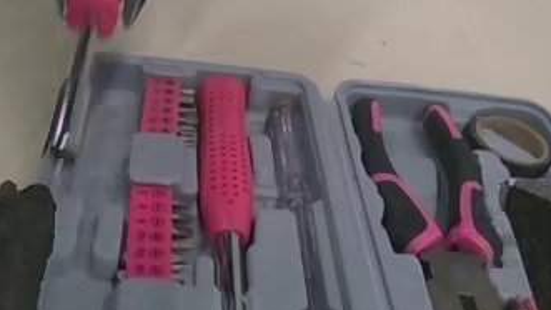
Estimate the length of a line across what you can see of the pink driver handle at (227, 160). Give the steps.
Physical size ≈ 2.2 cm
Opposite edges: (198, 161), (250, 160)
Apparent size = √((250 − 198)² + (161 − 160)²) = 52 px
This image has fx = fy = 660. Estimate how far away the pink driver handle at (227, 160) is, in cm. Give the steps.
Depth = focal length × physical size / apparent size = 660 × 2.2 / 52 = 27.9 cm
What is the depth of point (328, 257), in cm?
24.9
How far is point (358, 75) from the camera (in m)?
0.39
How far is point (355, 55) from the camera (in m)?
0.40
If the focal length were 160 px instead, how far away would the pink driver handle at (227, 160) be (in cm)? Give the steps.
Depth = focal length × physical size / apparent size = 160 × 2.2 / 52 = 6.8 cm
